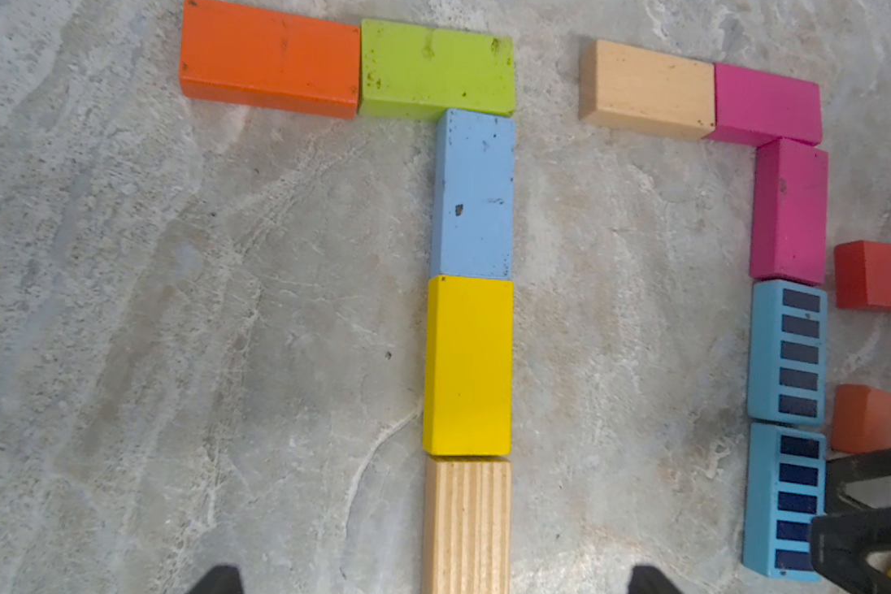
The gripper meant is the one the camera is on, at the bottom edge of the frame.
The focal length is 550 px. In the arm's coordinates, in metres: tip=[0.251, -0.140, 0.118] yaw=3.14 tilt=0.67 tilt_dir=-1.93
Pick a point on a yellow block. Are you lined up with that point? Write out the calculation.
Yellow block: at (469, 364)
Spot straight below the gripper: (358, 472)
Error right in the picture ≈ 0.037 m
Error up in the picture ≈ 0.036 m
Picture right, in the arm's axes = (cos(yaw), sin(yaw)) = (cos(3.14), sin(3.14)) = (-1.000, 0.002)
Picture up, in the arm's axes = (-sin(yaw), cos(yaw)) = (-0.002, -1.000)
Move = error right × picture right + error up × picture up = 0.037 × (-1.000, 0.002) + 0.036 × (-0.002, -1.000) = (-0.037, -0.036) m
Goal = tip + move = (0.251, -0.140) + (-0.037, -0.036) = (0.214, -0.176) m
Distance to move = √((-0.037)² + (-0.036)²) = 0.052 m
Lined up (within 0.02 m)? 0.052 ≥ 0.02, so no
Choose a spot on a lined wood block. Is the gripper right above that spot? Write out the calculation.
Lined wood block: at (467, 553)
Spot straight below the gripper: (358, 472)
Error right in the picture ≈ 0.036 m
Error up in the picture ≈ -0.025 m
Picture right, in the arm's axes = (cos(yaw), sin(yaw)) = (cos(3.14), sin(3.14)) = (-1.000, 0.002)
Picture up, in the arm's axes = (-sin(yaw), cos(yaw)) = (-0.002, -1.000)
Move = error right × picture right + error up × picture up = 0.036 × (-1.000, 0.002) + (-0.025) × (-0.002, -1.000) = (-0.036, 0.025) m
Goal = tip + move = (0.251, -0.140) + (-0.036, 0.025) = (0.215, -0.115) m
Distance to move = √((-0.036)² + 0.025²) = 0.044 m
Lined up (within 0.02 m)? 0.044 ≥ 0.02, so no
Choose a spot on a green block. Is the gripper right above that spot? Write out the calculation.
Green block: at (438, 69)
Spot straight below the gripper: (358, 472)
Error right in the picture ≈ 0.026 m
Error up in the picture ≈ 0.141 m
Picture right, in the arm's axes = (cos(yaw), sin(yaw)) = (cos(3.14), sin(3.14)) = (-1.000, 0.002)
Picture up, in the arm's axes = (-sin(yaw), cos(yaw)) = (-0.002, -1.000)
Move = error right × picture right + error up × picture up = 0.026 × (-1.000, 0.002) + 0.141 × (-0.002, -1.000) = (-0.026, -0.141) m
Goal = tip + move = (0.251, -0.140) + (-0.026, -0.141) = (0.225, -0.281) m
Distance to move = √((-0.026)² + (-0.141)²) = 0.143 m
Lined up (within 0.02 m)? 0.143 ≥ 0.02, so no
